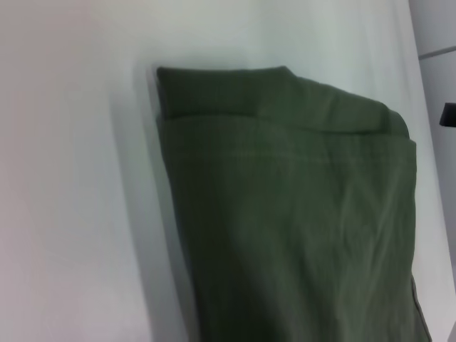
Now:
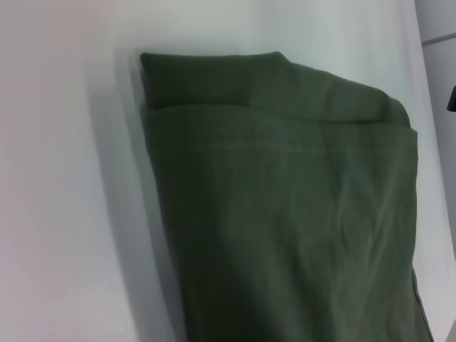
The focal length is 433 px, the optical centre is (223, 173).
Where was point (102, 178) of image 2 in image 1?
[122, 184]
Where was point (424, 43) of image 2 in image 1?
[421, 57]
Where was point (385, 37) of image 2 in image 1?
[384, 51]
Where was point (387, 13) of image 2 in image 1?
[386, 28]
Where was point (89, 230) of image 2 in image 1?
[109, 233]
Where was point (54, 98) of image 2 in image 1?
[78, 109]
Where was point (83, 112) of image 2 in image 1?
[105, 122]
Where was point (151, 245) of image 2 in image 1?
[165, 249]
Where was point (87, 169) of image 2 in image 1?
[107, 175]
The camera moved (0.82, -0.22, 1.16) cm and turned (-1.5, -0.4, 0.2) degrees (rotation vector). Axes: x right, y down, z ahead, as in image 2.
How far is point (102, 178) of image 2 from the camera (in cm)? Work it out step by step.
Same point in image 1: (122, 184)
Lens distortion: small
Corrected for the turn = (122, 184) rotated by (1.5, 0.4, -0.2) degrees = (125, 173)
Disparity in x = 125 - 102 = 23 px
Pixels from centre = 125 - 223 = -98 px
Depth = (focal length · move right - pixels from centre · move ahead) / disparity = (433 · 0.82 - (-98) · 1.16) / 23 = (355.06 - (-113.68)) / 23 = 468.74 / 23 = 20.4 cm
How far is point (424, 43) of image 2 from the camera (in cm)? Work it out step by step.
Same point in image 1: (421, 57)
Lens distortion: small
Corrected for the turn = (421, 57) rotated by (1.5, 0.4, -0.2) degrees = (426, 44)
Disparity in x = 426 - 424 = 2 px, too small to triangulate
Estimated depth ≈ 74.8 cm
